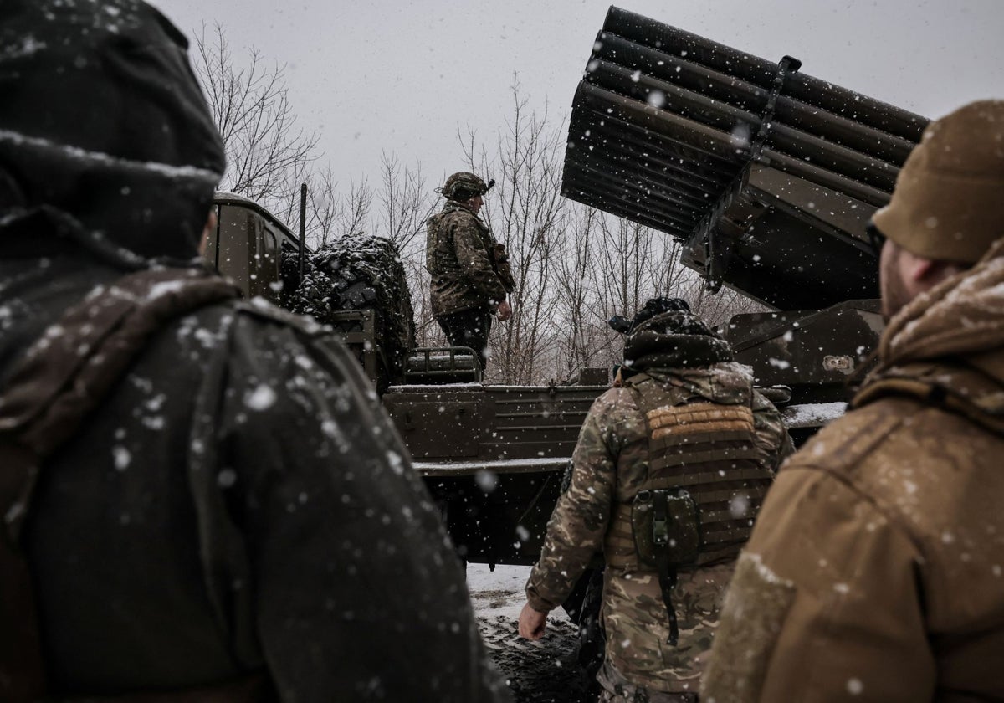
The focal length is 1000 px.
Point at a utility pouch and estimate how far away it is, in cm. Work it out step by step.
Pixel: (667, 538)
Endpoints: (663, 488), (674, 644)
Size in pixels = √((674 - 663)² + (644 - 488)²) = 156 px
Real size ≈ 33.8 cm
Distance from the camera = focal length · real size / size in pixels = 1000 · 33.8 / 156 = 216.7 cm
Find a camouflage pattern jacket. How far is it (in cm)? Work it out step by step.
Pixel: (619, 485)
Endpoints: (619, 672), (673, 367)
Size in pixels = √((673 - 619)² + (672 - 367)²) = 310 px
Real size ≈ 68.2 cm
Distance from the camera = focal length · real size / size in pixels = 1000 · 68.2 / 310 = 220.0 cm
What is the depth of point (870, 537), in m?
1.240
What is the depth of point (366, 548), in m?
1.104
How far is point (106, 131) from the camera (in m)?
1.156
